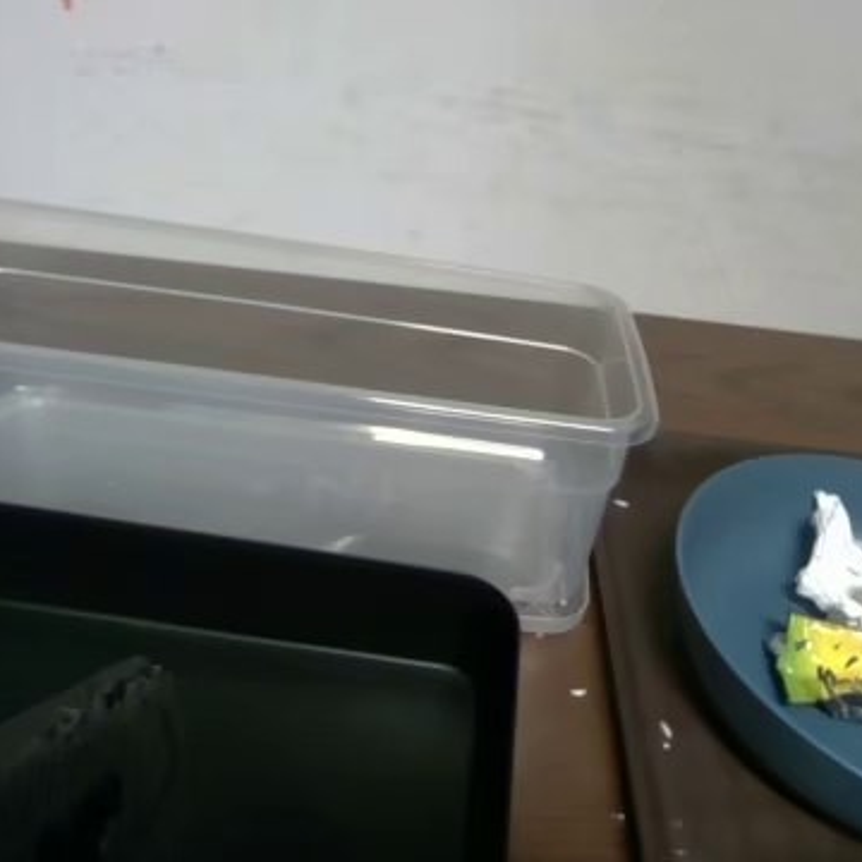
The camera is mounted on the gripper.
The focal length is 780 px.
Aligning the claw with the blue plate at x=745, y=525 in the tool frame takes 0.10m to the right and 0.13m down.
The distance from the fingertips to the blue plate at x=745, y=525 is 0.29m.
